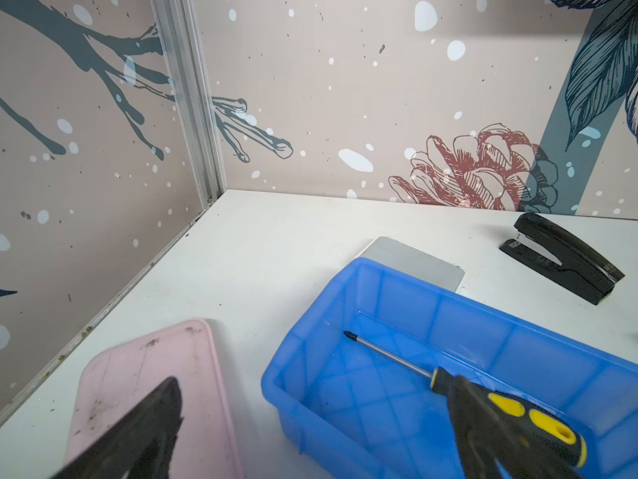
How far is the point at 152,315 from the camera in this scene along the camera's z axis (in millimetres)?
263

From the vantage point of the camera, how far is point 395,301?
23.2 cm

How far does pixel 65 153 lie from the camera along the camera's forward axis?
0.885 feet

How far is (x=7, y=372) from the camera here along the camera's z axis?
0.240 meters

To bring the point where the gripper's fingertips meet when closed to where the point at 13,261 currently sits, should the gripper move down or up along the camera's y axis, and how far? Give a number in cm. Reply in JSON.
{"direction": "up", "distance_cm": 3.0}

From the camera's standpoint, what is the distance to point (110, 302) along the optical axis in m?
0.338

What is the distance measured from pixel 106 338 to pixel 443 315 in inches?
11.57

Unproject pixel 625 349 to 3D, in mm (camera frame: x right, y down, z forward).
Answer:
(265, 89, 241)

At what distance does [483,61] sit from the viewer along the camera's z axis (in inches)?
14.91

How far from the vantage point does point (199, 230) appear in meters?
0.380

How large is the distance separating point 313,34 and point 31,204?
0.389 meters

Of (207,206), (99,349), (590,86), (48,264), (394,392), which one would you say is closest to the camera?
(394,392)

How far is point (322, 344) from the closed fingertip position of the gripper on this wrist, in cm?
11.2

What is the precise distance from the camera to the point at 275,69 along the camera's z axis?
0.414 metres

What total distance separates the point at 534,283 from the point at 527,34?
30.8 cm

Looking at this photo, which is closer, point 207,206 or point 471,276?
point 471,276

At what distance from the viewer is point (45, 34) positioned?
0.795ft

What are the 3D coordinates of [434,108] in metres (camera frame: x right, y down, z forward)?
(0.177, -0.189, 0.416)

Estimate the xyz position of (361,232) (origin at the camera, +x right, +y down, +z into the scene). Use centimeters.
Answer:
(5.9, -0.9, 37.8)

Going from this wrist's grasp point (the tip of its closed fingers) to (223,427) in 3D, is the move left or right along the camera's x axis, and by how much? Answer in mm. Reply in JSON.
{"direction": "left", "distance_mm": 55}

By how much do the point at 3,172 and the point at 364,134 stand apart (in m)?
0.430

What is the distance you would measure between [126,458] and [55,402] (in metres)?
0.209

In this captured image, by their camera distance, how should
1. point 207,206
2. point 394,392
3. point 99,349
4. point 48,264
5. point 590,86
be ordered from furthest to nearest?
point 207,206, point 590,86, point 48,264, point 99,349, point 394,392

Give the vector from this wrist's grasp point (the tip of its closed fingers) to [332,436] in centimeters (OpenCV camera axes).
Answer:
(0.9, 4.0, 3.5)

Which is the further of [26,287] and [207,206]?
[207,206]

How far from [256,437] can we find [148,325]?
0.147 meters

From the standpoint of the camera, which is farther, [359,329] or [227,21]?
[227,21]
